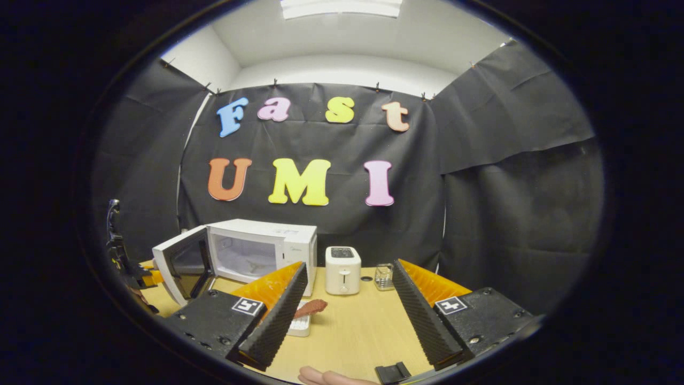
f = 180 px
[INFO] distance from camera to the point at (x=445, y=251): 0.89 m
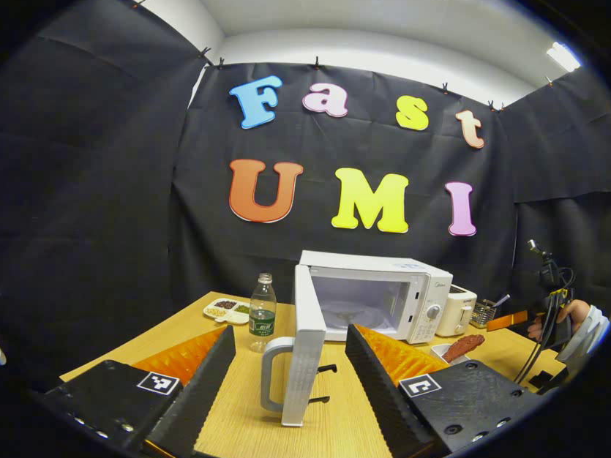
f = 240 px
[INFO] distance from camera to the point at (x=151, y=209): 0.73 m
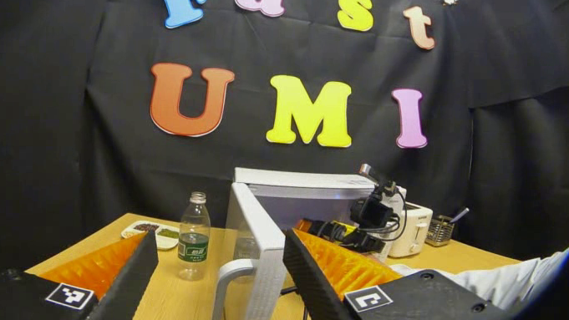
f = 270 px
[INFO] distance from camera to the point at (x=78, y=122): 0.68 m
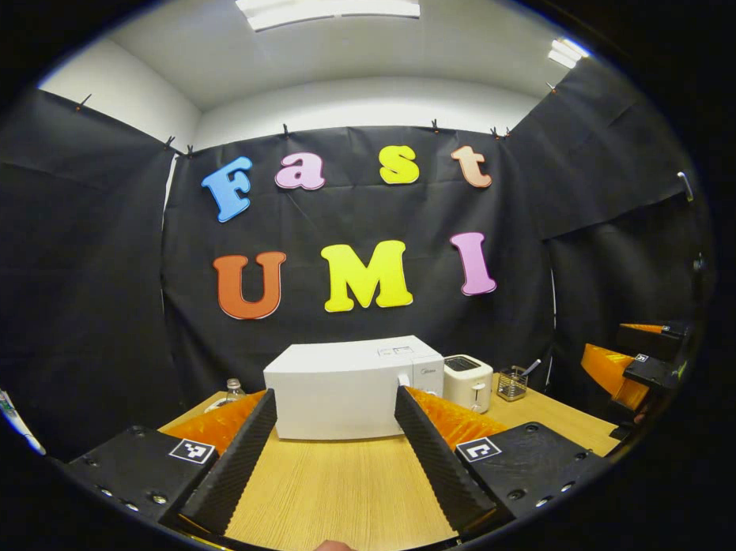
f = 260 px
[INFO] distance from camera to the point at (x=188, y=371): 0.76 m
